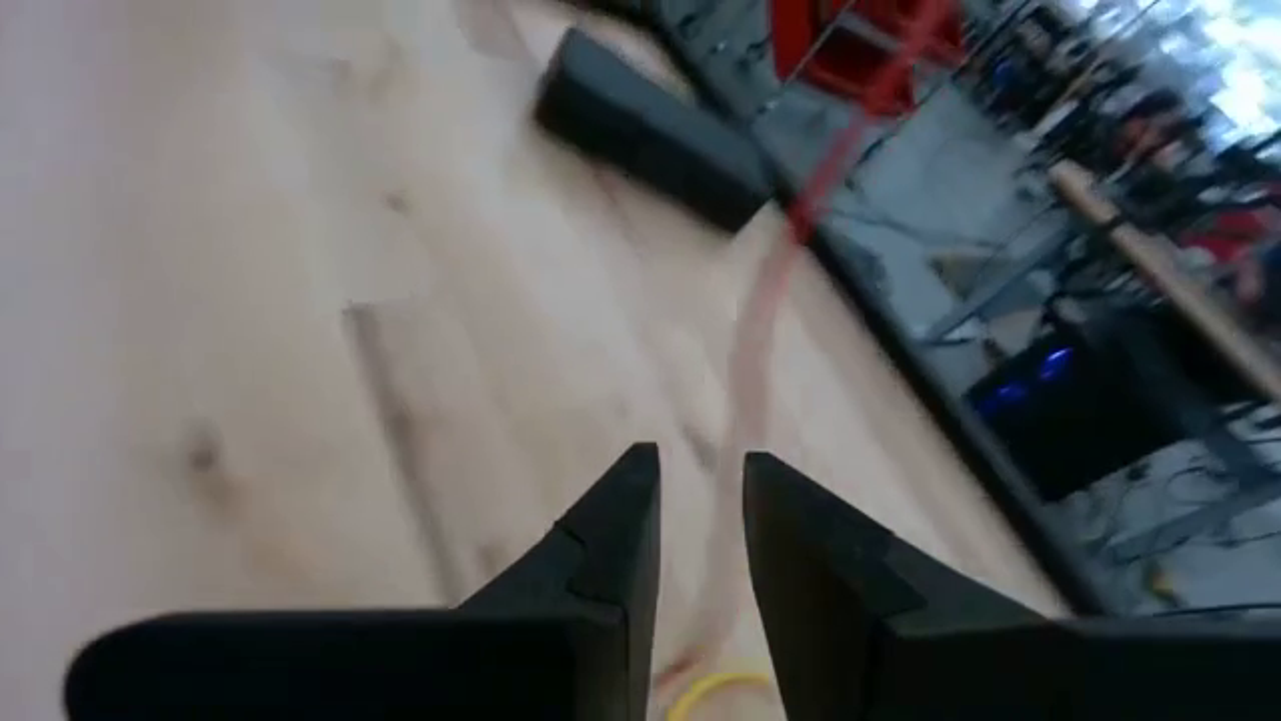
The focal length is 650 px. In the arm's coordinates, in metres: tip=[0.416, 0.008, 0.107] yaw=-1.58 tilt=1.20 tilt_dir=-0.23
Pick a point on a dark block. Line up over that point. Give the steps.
Dark block: pixel (607, 111)
Where the gripper would land: (479, 689)
Offset right in the image: about 0.008 m
Offset up in the image: about 0.313 m
Image right, in the arm's axes = (cos(yaw), sin(yaw)) = (cos(-1.58), sin(-1.58)) = (-0.009, -1.000)
Image up, in the arm's axes = (-sin(yaw), cos(yaw)) = (1.000, -0.009)
Move = offset right * image right + offset up * image up = 0.008 * (-0.009, -1.000) + 0.313 * (1.000, -0.009) = (0.313, -0.011) m
Target = tip + move = (0.416, 0.008) + (0.313, -0.011) = (0.729, -0.003) m
Length of the move = sqrt(0.313^2 + (-0.011)^2) = 0.313 m
Lined up to begin with (within 0.02 m)? 0.313 >= 0.02, so no
